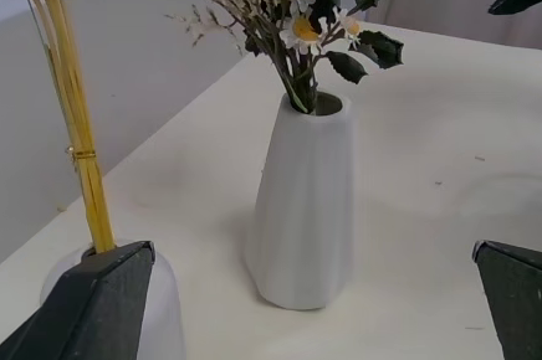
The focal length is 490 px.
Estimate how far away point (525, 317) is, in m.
0.09
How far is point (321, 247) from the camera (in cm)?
30.5
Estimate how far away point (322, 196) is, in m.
0.28
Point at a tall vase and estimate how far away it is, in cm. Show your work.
Position in the image: (297, 252)
Opposite edges: (257, 200), (352, 201)
Span in the image = √((352 - 257)² + (201 - 200)²) = 95 px
True span ≈ 5.9 cm
Depth = focal length × true span / span in the image = 490 × 5.9 / 95 = 30.4 cm
